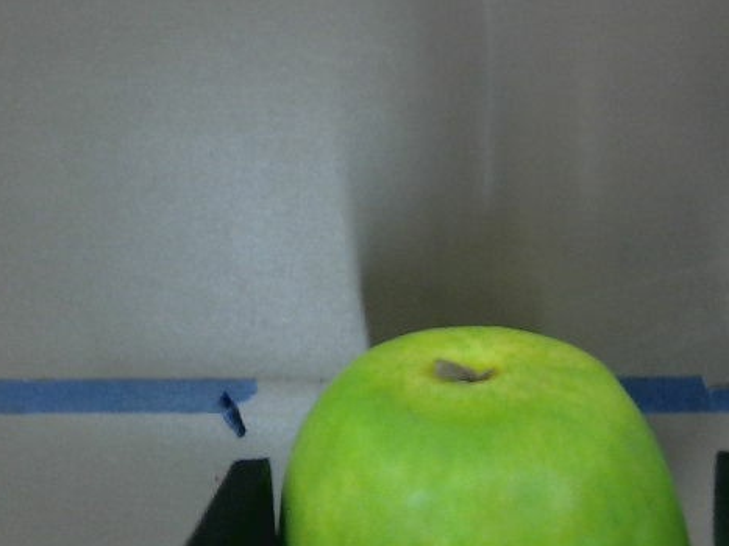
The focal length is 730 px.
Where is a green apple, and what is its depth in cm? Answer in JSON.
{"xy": [469, 456], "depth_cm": 12.1}
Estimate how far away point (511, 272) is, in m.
0.171
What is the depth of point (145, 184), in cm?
17.3
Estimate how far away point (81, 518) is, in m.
0.199
